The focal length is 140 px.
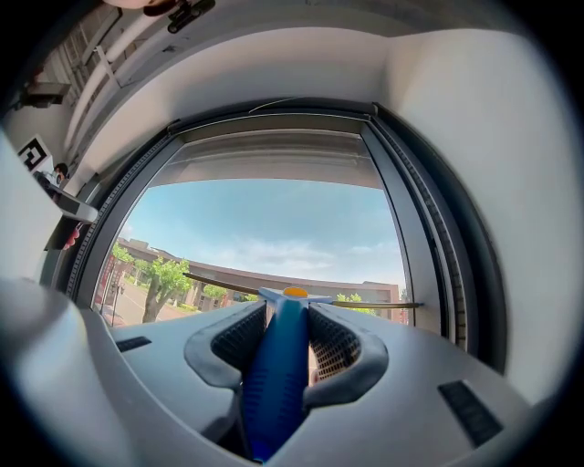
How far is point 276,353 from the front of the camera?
6.8 centimetres

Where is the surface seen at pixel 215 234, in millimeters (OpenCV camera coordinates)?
(-203, 3, 359)

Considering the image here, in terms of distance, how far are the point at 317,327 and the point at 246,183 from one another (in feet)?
1.430

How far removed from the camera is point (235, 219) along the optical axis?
0.372 m

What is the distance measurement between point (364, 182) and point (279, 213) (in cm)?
26.0

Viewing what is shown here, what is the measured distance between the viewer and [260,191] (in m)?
0.399

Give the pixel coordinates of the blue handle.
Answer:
(273, 374)

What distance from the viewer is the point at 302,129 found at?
0.414 metres

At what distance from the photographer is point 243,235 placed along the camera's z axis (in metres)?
0.347

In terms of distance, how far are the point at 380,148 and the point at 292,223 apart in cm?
29.8

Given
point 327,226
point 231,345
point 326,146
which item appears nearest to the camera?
point 231,345

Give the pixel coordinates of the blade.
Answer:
[365, 302]

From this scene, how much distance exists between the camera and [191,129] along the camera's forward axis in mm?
376

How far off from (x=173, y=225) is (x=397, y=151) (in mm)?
665

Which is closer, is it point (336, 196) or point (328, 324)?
point (328, 324)

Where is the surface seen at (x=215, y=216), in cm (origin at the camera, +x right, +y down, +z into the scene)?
(-21.9, -5.2, 38.7)

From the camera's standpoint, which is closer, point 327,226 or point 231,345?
point 231,345

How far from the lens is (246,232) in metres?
0.350

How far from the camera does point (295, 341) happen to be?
0.077 m
